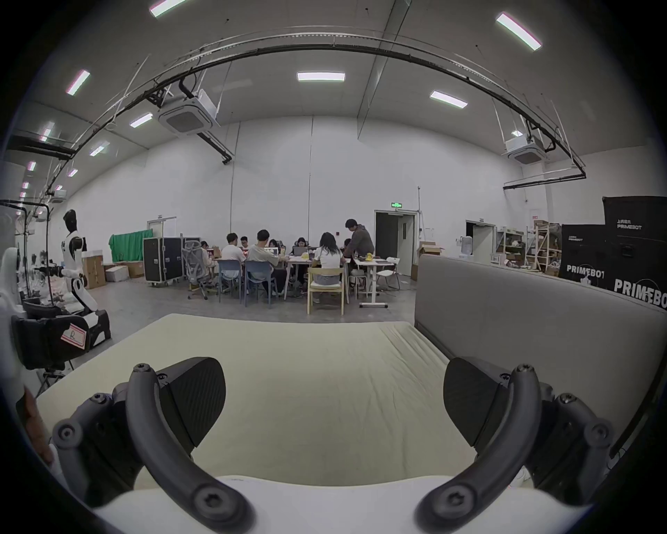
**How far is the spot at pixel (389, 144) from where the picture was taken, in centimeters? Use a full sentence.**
The camera is separated from the spot at pixel (389, 144) by 580.4 cm.

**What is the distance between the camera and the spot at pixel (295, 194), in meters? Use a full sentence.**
Looking through the camera, the spot at pixel (295, 194) is about 5.825 m away.

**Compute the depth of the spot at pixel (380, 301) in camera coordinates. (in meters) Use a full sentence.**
The spot at pixel (380, 301) sits 3.710 m from the camera.

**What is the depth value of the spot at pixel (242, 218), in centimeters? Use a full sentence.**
Looking through the camera, the spot at pixel (242, 218) is about 580.2 cm away.

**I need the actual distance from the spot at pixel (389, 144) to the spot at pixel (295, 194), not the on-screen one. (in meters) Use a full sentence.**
The segment joining the spot at pixel (389, 144) and the spot at pixel (295, 194) has a length of 3.677 m.

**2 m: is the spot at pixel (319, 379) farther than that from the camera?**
No.

